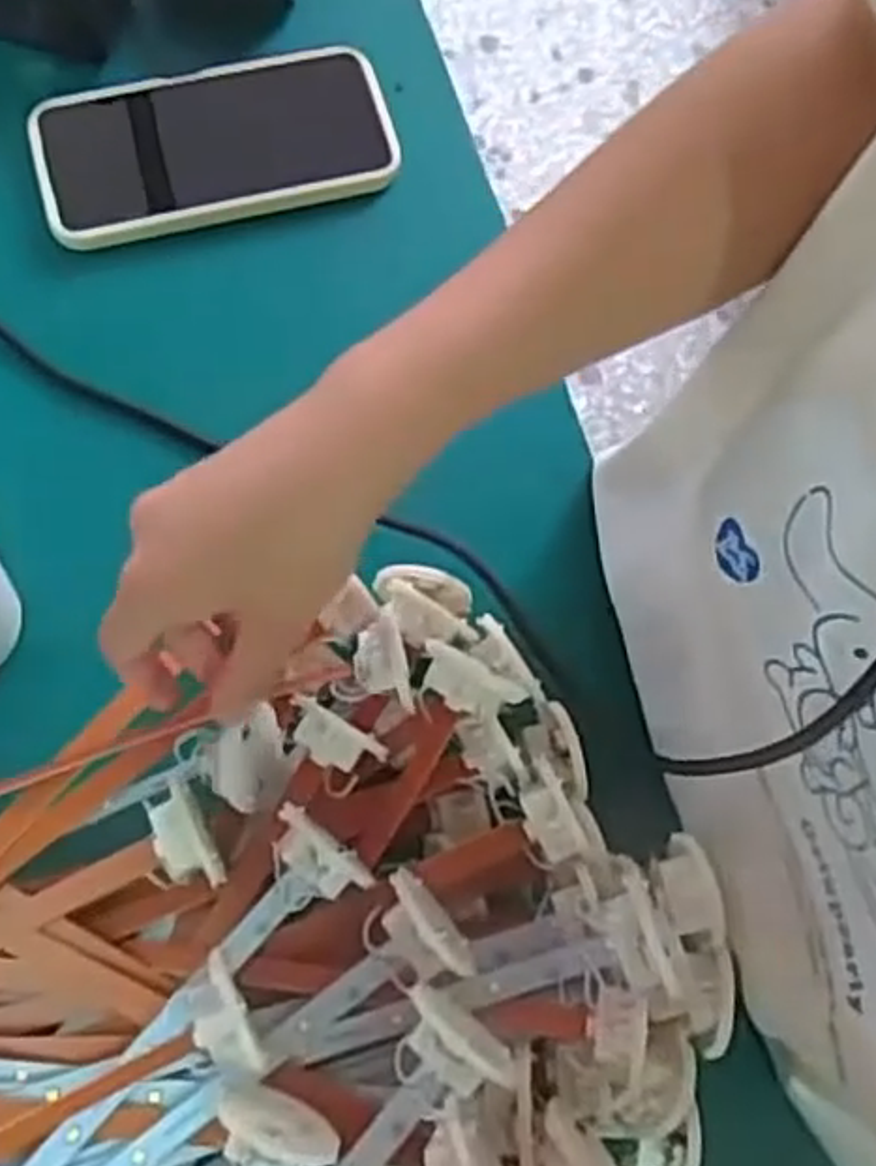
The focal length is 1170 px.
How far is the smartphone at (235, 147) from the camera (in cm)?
55.7
